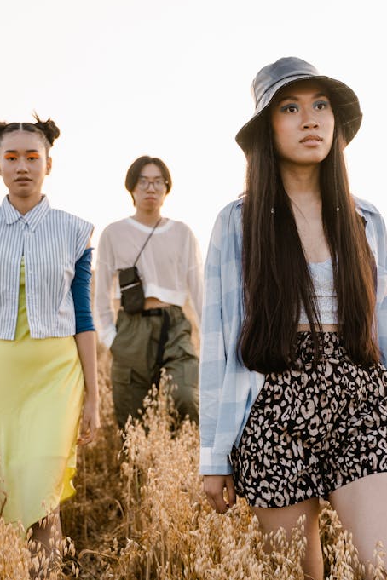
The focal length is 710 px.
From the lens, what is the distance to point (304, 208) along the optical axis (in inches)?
103

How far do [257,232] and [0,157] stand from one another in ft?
4.53

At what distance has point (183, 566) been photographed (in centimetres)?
278

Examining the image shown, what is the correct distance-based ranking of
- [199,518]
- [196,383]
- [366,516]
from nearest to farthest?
[366,516] < [199,518] < [196,383]

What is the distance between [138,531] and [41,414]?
87 cm

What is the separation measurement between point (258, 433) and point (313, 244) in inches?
28.0

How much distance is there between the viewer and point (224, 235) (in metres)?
2.59

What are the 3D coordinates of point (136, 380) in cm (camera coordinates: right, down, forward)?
(-40, 64, 501)

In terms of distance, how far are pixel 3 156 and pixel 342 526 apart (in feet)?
6.93

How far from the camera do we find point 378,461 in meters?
2.28

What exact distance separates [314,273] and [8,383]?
1459 millimetres

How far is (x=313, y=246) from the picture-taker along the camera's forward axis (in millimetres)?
2564

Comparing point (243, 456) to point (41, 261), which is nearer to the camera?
point (243, 456)

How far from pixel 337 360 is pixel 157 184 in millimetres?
3002

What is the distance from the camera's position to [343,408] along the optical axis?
2366 mm

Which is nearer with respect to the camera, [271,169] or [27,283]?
[271,169]

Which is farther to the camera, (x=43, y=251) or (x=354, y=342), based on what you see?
(x=43, y=251)

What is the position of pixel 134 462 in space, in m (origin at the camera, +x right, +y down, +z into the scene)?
(-0.33, 0.95, 3.87)

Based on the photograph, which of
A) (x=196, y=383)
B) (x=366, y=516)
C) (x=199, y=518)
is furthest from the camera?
(x=196, y=383)

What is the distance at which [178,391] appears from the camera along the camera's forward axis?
4.84m

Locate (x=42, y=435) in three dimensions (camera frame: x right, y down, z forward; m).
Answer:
(-0.65, 0.62, 2.99)

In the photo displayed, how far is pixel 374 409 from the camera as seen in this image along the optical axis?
2397 millimetres

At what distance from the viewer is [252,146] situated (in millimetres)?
2636
